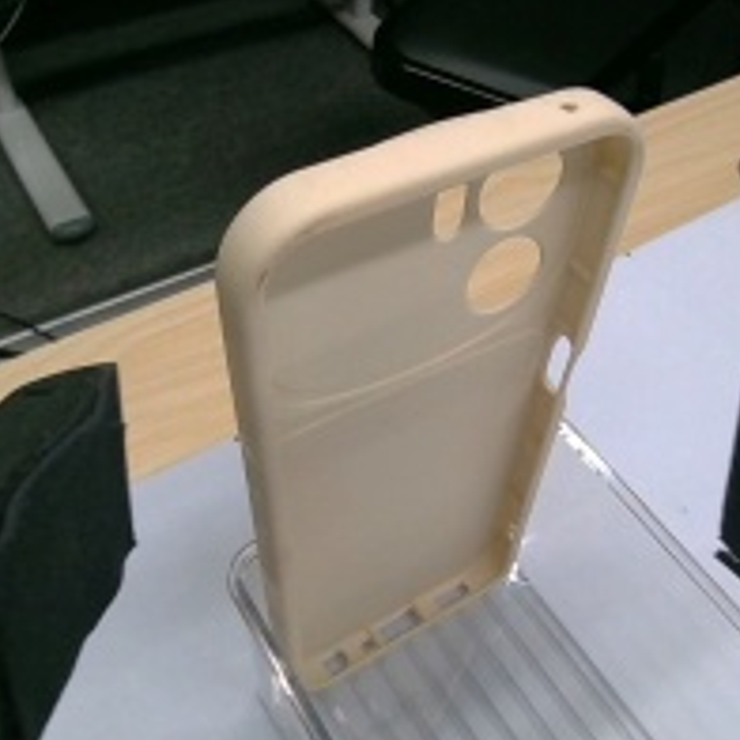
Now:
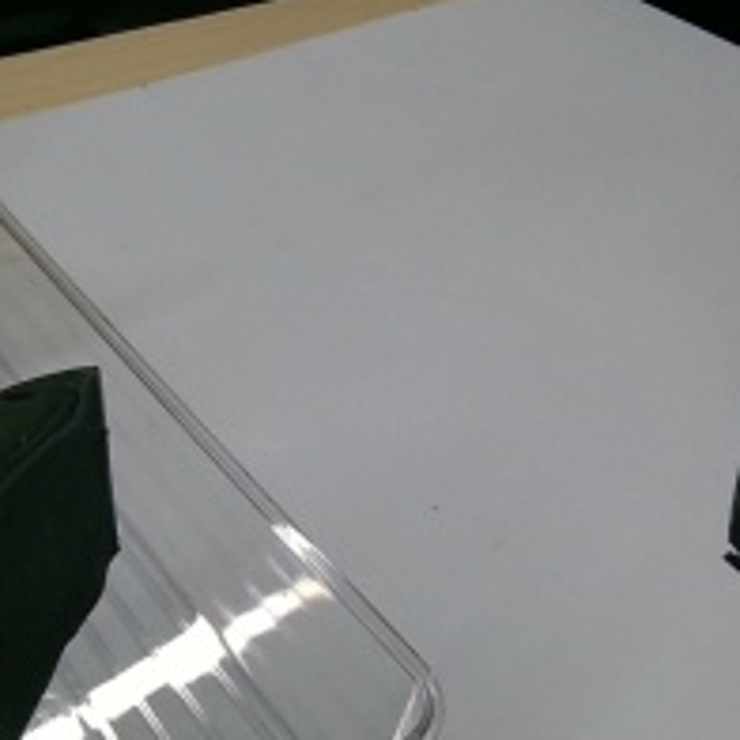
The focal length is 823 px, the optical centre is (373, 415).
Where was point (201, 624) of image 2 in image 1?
out of view
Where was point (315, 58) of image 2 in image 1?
out of view
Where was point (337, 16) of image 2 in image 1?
out of view
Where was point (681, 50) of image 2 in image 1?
out of view
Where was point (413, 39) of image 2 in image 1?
out of view
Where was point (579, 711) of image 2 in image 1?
out of view
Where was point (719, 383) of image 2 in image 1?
out of view
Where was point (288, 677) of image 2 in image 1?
out of view
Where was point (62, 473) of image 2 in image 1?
on the gripper
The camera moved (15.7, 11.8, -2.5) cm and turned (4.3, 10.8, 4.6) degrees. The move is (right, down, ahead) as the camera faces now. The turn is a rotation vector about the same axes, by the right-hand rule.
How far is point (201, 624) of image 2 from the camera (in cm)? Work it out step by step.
Match in image 1: out of view, so can't triangulate
Estimated depth ≈ 22.3 cm
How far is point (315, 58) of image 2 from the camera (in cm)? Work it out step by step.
Match in image 1: out of view, so can't triangulate
Estimated depth ≈ 46.1 cm
